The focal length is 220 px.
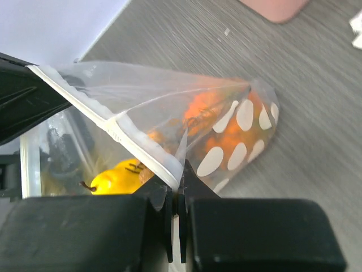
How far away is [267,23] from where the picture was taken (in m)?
0.340

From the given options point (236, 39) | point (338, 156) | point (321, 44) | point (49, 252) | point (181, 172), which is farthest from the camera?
point (236, 39)

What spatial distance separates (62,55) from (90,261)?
667mm

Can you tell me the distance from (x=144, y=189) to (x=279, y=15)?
1.138ft

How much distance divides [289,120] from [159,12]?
1.074 ft

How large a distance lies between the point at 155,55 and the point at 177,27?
6.7 cm

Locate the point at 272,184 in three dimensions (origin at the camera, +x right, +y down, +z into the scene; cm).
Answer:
(12.4, 6.8, 30.3)

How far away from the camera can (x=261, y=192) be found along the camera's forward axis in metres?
0.308

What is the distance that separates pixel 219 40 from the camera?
37.3 cm

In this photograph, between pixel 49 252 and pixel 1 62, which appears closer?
pixel 49 252

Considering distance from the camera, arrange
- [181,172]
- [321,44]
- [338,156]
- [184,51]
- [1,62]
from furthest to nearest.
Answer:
[184,51], [321,44], [338,156], [1,62], [181,172]

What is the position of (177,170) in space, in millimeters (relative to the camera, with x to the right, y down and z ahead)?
(-2, 17, 110)

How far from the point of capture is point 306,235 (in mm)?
30

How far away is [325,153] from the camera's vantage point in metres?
0.281

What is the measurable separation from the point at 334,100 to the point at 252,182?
0.499 ft

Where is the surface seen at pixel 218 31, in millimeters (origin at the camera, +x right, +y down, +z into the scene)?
(63, -178, 376)

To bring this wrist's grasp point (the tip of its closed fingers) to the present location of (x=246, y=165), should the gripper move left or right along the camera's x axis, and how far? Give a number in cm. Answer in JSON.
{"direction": "right", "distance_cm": 9.7}

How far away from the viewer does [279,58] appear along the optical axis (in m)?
0.324

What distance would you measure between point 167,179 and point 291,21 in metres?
0.338

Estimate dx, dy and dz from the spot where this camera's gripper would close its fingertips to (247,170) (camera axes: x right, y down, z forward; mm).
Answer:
(98, 32, 171)

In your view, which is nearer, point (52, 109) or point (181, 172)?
point (181, 172)

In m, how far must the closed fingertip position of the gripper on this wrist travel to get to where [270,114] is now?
0.201

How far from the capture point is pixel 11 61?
159 millimetres

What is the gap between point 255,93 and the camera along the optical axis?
12.50 inches

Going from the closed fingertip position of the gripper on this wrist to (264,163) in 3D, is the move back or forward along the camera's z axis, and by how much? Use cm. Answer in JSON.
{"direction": "forward", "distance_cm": 16.2}

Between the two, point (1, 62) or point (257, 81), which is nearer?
point (1, 62)

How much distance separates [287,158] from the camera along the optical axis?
0.299m
